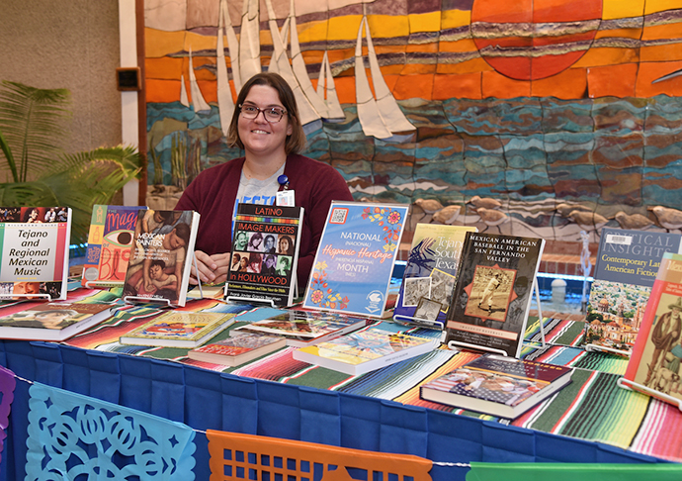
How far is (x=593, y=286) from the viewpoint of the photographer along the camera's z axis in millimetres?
1181

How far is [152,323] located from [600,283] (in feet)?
3.51

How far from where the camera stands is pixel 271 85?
203 cm

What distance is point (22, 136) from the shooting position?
4176mm

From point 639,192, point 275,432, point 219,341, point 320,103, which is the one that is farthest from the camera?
point 320,103

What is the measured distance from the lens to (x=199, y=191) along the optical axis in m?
2.19

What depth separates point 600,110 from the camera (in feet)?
12.3

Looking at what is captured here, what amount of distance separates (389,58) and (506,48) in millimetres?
886

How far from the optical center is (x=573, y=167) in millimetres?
3854

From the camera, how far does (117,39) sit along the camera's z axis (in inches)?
194

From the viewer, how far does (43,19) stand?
4.92 meters

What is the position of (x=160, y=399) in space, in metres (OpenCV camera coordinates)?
(-0.38, 0.34, 1.13)

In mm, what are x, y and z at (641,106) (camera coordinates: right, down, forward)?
(2082, -926, 3668)

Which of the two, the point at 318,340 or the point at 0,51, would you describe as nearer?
the point at 318,340

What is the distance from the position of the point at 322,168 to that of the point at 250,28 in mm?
3020

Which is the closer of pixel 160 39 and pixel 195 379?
pixel 195 379

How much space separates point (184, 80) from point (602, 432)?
4.67 meters

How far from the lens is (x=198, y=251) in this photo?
188 centimetres

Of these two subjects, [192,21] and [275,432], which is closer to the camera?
[275,432]

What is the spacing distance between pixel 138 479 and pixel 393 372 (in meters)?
0.59

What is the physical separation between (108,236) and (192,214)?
38 cm

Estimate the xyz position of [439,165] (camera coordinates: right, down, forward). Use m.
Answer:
(0.77, -0.59, 4.17)

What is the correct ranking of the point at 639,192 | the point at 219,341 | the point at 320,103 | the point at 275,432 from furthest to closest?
1. the point at 320,103
2. the point at 639,192
3. the point at 219,341
4. the point at 275,432
